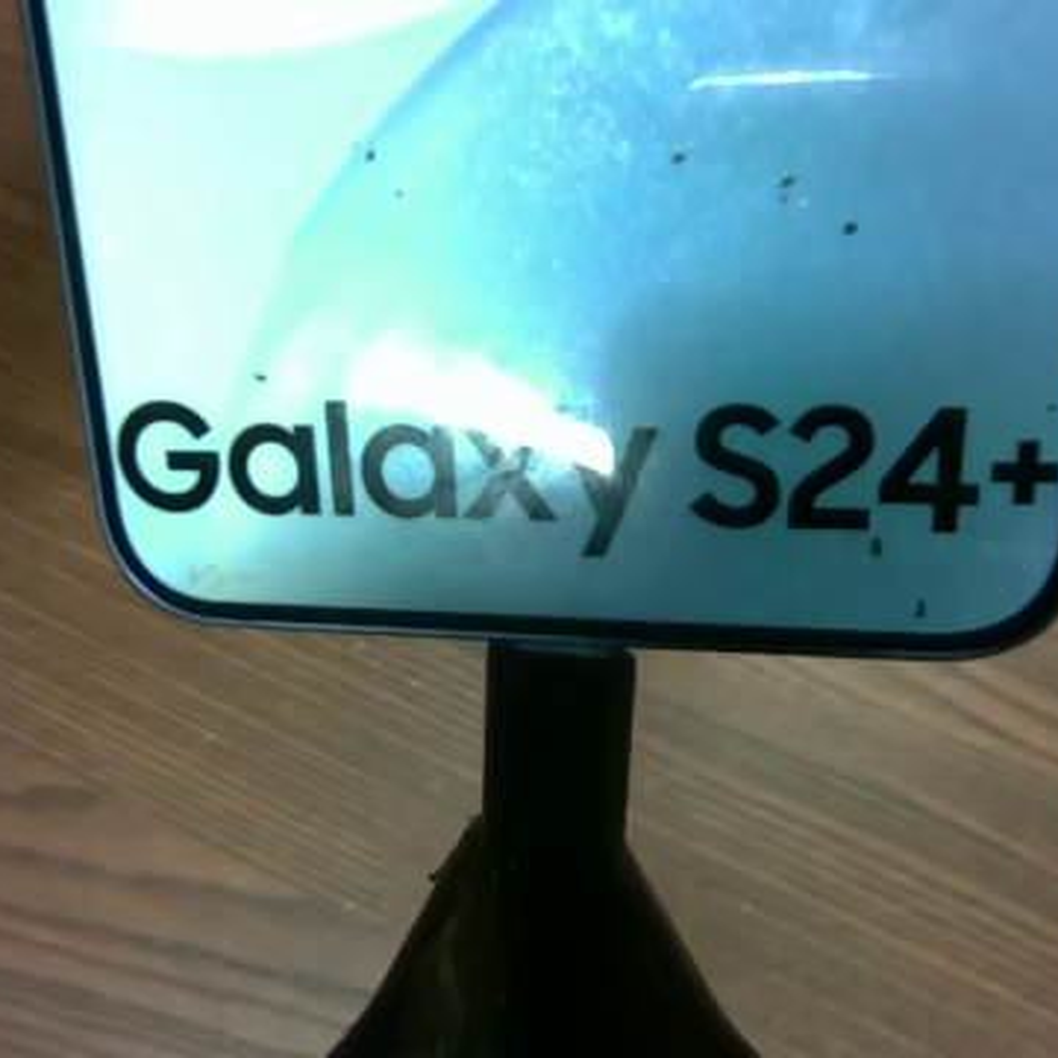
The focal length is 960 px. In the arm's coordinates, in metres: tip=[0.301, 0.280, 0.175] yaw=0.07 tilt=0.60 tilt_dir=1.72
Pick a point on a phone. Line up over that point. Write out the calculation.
Phone: at (598, 295)
Going straight down, the gripper lands at: (603, 756)
Error right in the picture ≈ 0.004 m
Error up in the picture ≈ 0.044 m
Picture right, in the arm's axes = (cos(yaw), sin(yaw)) = (cos(0.07), sin(0.07)) = (0.998, 0.070)
Picture up, in the arm's axes = (-sin(yaw), cos(yaw)) = (-0.070, 0.998)
Move = error right * picture right + error up * picture up = 0.004 * (0.998, 0.070) + 0.044 * (-0.070, 0.998) = (0.001, 0.044) m
New position = tip + move = (0.301, 0.280) + (0.001, 0.044) = (0.302, 0.324) m
Length of the move = sqrt(0.001^2 + 0.044^2) = 0.044 m
Lined up already (within 0.02 m)? 0.044 >= 0.02, so no
